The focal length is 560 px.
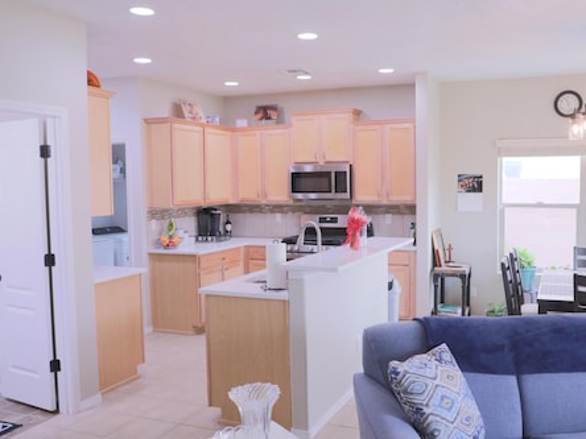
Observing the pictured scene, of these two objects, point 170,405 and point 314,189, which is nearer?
point 170,405

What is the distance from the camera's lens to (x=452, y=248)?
6425 millimetres

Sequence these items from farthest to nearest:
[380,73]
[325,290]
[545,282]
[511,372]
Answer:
1. [380,73]
2. [545,282]
3. [325,290]
4. [511,372]

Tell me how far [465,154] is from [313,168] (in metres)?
1.74

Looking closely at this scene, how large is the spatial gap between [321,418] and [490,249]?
3.47 meters

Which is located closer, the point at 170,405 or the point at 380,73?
the point at 170,405

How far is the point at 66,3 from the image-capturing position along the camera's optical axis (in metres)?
3.60

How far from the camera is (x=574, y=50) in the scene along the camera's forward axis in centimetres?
472

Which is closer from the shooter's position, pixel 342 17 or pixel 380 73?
pixel 342 17

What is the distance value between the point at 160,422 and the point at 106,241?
159 inches

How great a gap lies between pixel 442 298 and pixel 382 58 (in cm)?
283

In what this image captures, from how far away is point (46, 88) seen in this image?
374 cm

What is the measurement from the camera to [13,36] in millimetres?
3536

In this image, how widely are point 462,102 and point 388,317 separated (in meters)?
2.72

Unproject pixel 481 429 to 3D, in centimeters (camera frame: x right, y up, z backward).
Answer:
(81, -91, -238)

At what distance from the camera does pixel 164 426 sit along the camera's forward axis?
147 inches

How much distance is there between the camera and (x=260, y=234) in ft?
24.0

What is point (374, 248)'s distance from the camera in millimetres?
4242

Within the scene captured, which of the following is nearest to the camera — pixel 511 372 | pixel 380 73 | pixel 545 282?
pixel 511 372

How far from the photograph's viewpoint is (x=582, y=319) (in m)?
2.70

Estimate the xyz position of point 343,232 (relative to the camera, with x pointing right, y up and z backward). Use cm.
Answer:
(60, -15, -654)

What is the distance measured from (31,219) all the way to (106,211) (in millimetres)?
576

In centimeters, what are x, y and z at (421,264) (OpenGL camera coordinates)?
(138, -48, -593)
